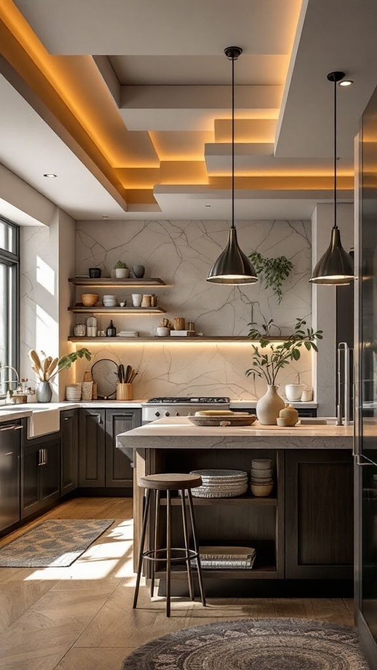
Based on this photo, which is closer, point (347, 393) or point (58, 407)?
point (347, 393)

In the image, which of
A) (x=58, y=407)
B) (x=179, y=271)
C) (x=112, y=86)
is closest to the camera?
(x=112, y=86)

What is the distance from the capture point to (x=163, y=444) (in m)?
3.77

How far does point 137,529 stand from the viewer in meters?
3.89

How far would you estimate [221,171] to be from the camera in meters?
6.22

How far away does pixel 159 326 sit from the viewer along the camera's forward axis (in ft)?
24.3

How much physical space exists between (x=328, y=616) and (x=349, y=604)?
256mm

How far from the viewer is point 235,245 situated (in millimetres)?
4027

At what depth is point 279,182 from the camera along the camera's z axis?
6625 mm

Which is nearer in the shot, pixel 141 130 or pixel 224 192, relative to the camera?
pixel 141 130

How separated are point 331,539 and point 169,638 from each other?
43.0 inches

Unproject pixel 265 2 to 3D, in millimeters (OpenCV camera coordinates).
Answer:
(374, -1620, 3395)

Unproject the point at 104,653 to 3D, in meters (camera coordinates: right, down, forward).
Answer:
(-0.37, 1.38, 3.03)

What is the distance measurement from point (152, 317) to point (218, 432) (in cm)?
377

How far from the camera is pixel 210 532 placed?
4.05m

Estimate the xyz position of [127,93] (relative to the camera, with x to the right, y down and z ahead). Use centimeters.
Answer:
(-42, -166, 479)

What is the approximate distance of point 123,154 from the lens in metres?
6.50

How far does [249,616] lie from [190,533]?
27.1 inches

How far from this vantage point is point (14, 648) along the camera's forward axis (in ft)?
10.2

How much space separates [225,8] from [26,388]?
4.38 m

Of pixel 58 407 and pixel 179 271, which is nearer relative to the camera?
pixel 58 407

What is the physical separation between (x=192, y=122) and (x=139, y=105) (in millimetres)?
548

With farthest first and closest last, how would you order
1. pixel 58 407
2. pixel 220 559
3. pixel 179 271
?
pixel 179 271, pixel 58 407, pixel 220 559
